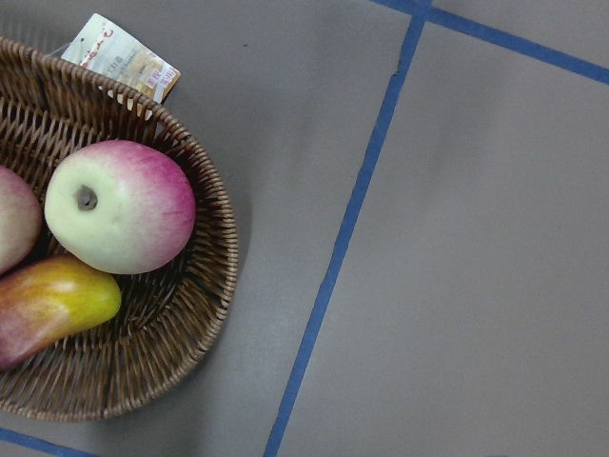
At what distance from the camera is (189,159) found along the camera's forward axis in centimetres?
28.2

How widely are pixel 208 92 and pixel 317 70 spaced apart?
0.078 m

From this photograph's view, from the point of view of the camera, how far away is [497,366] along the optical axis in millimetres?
340

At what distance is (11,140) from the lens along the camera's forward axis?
30.8cm

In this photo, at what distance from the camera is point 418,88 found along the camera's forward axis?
1.026ft

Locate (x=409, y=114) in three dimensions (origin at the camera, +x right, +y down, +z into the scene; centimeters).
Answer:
(7.4, -8.0, 31.5)

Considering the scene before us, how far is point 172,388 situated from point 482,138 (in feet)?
0.980

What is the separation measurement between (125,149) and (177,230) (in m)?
0.054

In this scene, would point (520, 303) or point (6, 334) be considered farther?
point (520, 303)

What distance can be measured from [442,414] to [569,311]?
0.125 meters

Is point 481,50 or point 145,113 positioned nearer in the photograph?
point 145,113

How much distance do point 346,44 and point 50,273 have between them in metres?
0.248

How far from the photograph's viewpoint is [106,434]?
0.344 meters

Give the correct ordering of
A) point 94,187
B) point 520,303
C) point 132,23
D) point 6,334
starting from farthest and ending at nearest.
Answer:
point 520,303, point 132,23, point 6,334, point 94,187

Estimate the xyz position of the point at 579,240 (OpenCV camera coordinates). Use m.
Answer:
(0.204, 0.010, 0.328)

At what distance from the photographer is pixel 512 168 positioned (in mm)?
321

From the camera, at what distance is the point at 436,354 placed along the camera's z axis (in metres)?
0.339

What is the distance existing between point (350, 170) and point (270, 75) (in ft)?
0.288

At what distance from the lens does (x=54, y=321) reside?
0.273 metres

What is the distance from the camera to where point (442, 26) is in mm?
308

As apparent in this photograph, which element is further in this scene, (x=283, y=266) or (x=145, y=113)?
(x=283, y=266)

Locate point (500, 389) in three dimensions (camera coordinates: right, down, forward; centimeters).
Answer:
(15.2, 12.7, 34.3)

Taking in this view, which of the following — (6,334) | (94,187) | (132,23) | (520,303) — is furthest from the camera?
(520,303)
